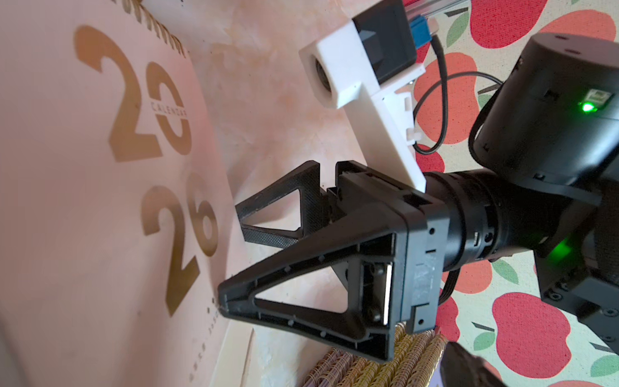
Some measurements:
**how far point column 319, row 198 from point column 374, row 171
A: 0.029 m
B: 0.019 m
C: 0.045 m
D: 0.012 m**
C

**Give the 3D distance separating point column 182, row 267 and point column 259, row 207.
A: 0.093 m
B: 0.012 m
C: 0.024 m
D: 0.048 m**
A

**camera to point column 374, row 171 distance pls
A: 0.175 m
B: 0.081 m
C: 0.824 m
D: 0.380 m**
A

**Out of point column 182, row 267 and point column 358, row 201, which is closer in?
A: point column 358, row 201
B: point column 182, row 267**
B

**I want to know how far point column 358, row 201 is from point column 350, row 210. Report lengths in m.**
0.012 m

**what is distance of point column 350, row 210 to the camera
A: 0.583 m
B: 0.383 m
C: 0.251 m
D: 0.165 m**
D

